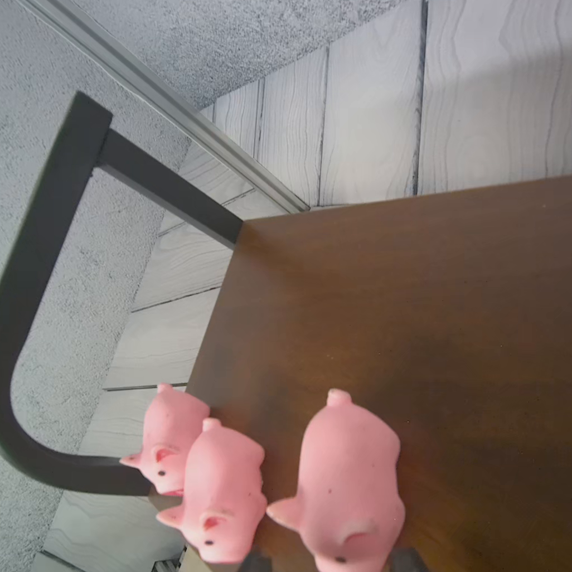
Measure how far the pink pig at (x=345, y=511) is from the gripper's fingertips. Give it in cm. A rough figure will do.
The fingertips are 1 centimetre from the pink pig at (x=345, y=511).
